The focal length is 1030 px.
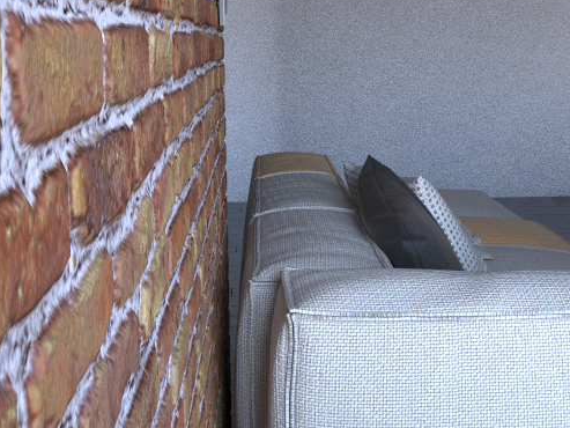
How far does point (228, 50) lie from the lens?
21.6 feet

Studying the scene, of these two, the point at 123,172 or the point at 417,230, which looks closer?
the point at 123,172

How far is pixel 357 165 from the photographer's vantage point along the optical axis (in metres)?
2.77

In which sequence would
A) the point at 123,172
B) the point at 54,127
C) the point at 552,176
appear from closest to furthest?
1. the point at 54,127
2. the point at 123,172
3. the point at 552,176

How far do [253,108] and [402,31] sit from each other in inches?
42.7

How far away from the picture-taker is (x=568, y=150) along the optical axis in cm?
673

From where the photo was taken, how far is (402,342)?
5.02 feet

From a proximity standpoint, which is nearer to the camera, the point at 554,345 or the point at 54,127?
the point at 54,127

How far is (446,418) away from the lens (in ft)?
5.00

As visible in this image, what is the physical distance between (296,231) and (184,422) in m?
1.01

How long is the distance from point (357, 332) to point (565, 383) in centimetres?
33

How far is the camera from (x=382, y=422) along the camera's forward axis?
1.52 m

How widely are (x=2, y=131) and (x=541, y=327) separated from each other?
1270 mm

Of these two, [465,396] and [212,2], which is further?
[212,2]

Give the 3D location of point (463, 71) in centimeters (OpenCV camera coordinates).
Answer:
(117, -94, 663)

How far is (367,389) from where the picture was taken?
1.52 m

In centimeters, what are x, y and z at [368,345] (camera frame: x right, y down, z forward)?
(12, 19, 153)

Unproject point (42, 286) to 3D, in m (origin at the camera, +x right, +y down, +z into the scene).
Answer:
(-0.10, 0.03, 0.43)

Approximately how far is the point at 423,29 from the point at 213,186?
493 centimetres

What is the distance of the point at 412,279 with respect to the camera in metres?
1.61

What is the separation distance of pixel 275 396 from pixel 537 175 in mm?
5489

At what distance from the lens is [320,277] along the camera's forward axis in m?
1.65

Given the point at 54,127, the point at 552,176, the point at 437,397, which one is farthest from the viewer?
the point at 552,176
